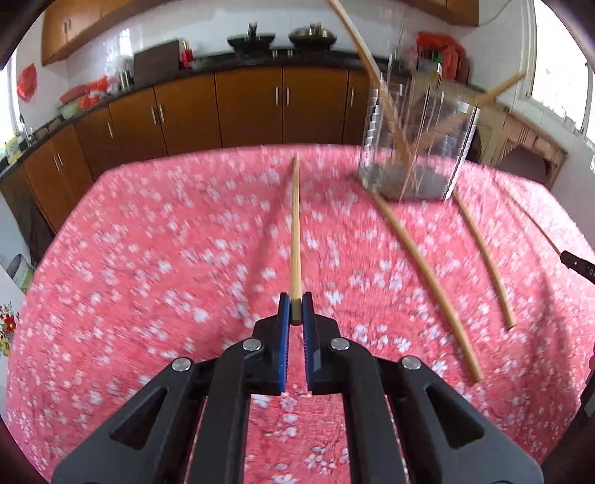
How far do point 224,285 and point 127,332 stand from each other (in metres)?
0.089

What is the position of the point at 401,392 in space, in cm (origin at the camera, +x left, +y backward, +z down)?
(-3.1, -5.2, 4.4)

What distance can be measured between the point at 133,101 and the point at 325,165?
1389 millimetres

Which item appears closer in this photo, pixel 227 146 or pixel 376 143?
pixel 376 143

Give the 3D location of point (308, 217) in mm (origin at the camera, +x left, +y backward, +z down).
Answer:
(-11, -221, -24)

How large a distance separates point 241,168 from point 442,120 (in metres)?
0.252

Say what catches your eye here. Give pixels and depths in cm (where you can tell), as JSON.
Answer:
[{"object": "utensil holder", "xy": [417, 141], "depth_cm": 20.3}, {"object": "counter", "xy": [148, 242], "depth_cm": 19.1}, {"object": "chopstick", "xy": [296, 227]}]

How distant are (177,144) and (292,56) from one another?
0.879 m

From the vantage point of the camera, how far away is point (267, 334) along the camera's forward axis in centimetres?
8.2

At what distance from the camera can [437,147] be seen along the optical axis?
0.669ft

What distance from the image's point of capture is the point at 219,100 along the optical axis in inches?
41.37

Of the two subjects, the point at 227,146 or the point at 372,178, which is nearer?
the point at 372,178

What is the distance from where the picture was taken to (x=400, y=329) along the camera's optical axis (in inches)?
5.52

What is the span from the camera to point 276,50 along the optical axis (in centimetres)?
104.7

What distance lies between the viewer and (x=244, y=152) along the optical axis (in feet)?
1.053

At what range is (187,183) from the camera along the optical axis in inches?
10.37

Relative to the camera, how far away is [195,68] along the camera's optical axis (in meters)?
0.938

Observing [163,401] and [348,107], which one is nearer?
[163,401]
